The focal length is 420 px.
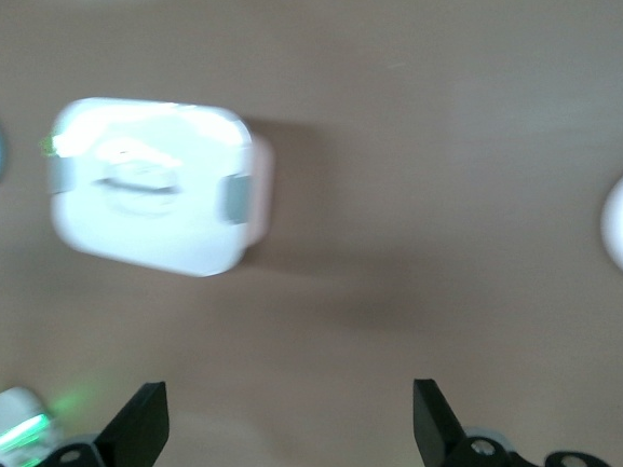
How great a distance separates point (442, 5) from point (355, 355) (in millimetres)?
561

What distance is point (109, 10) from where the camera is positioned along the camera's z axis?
787mm

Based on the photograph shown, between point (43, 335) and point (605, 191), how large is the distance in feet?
3.711

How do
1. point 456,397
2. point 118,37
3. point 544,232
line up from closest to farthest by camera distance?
point 544,232, point 456,397, point 118,37

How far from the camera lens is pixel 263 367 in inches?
30.47

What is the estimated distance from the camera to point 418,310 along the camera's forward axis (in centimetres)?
66.5

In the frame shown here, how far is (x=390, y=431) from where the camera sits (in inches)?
27.83

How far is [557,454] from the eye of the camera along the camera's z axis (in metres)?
0.104

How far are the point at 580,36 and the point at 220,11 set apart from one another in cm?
55.1

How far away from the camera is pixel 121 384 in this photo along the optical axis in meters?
0.898

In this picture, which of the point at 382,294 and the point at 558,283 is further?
the point at 382,294

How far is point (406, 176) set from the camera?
2.119ft

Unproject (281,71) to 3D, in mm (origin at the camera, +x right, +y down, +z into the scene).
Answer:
(-50, -268, 691)

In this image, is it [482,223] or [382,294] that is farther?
[382,294]

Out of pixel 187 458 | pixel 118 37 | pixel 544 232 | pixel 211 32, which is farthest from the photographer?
pixel 187 458

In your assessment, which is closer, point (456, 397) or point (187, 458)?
point (456, 397)

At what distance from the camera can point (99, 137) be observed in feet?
2.087

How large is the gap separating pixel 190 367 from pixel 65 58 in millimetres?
665

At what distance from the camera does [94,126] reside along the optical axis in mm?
636

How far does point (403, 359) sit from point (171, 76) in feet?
2.113

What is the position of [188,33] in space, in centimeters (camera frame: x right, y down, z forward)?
(-21.7, -35.2, 73.8)

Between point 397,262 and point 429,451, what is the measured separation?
545 mm

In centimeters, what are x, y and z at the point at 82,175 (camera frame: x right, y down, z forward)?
(-35.8, -9.1, 65.5)
